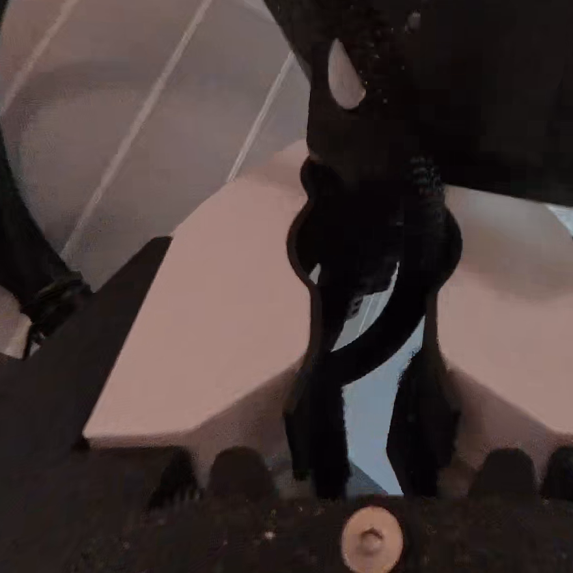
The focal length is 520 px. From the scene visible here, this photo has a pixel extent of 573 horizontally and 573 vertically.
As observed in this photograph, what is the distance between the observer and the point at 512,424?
0.066m

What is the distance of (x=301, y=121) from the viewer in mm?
192

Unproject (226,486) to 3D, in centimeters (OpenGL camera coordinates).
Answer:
(-0.5, -2.0, -6.5)

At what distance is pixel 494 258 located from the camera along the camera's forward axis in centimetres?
8.5

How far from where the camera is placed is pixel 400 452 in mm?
109

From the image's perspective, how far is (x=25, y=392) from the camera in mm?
79

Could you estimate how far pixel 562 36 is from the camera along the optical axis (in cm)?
5.7

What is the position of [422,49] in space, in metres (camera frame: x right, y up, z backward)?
(0.020, 0.036, -0.071)

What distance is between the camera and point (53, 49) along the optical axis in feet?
0.555

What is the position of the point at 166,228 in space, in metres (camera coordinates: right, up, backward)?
(-0.038, 0.022, -0.185)

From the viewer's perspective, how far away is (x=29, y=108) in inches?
6.68

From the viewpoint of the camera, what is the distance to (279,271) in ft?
0.292
